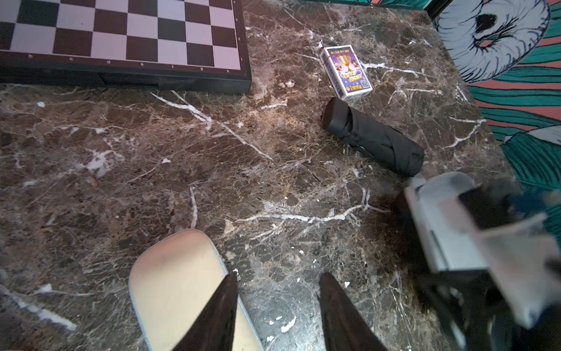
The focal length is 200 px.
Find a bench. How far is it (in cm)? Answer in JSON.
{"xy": [151, 167], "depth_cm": 22.6}
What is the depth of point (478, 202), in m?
0.168
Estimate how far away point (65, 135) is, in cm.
21.0
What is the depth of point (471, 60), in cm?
51.0
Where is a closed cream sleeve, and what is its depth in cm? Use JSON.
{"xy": [176, 273], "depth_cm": 16.6}
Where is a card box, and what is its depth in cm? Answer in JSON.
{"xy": [346, 70], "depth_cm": 33.6}
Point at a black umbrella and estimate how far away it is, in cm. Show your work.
Location: (374, 139)
Opposite edges: (324, 109), (421, 166)
Apparent size = √((421 − 324)² + (166 − 109)²) = 113 px
Real size ≈ 16.9 cm
Depth = focal length × real size / apparent size = 200 × 16.9 / 113 = 29.9 cm
